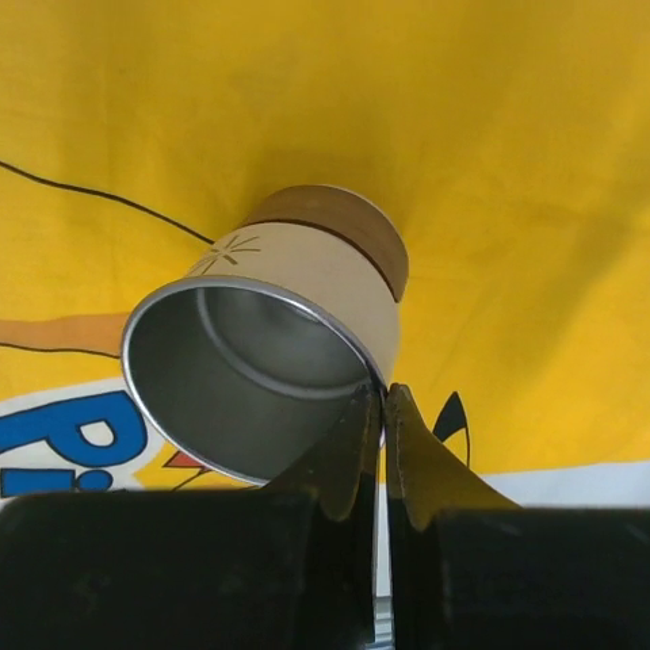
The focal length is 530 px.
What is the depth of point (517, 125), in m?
0.205
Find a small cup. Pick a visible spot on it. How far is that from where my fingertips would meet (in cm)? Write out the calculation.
Where the fingertips would meet: at (382, 394), depth ≈ 14.9 cm
Small cup: at (247, 355), depth ≈ 18.5 cm
Ahead = object depth - fingertip depth = 18.5 - 14.9 = 3.6 cm
Right of the fingertips ≈ -4.7 cm
Down from the fingertips ≈ -0.9 cm
Distance = √(ahead² + right² + down²) = √(3.6² + (-4.7)² + (-0.9)²) = 6.0 cm
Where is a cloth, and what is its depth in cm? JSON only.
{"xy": [584, 168], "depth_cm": 22.5}
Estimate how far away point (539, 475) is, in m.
0.385
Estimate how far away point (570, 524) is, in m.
0.033
